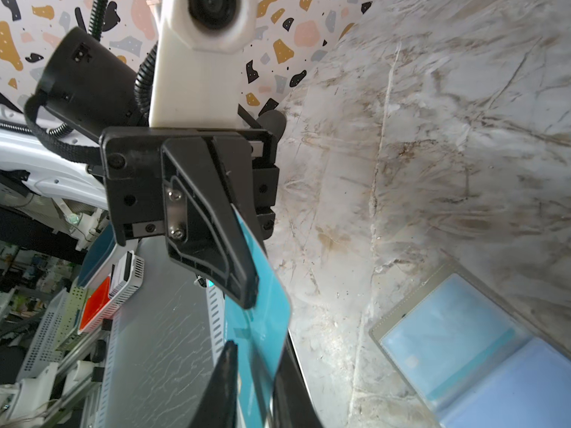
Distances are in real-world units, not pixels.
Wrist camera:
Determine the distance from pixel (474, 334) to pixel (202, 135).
Roughly 10 inches.

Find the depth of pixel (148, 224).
Roughly 6 inches.

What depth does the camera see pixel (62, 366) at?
Roughly 27 inches.

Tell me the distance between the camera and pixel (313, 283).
Roughly 14 inches.

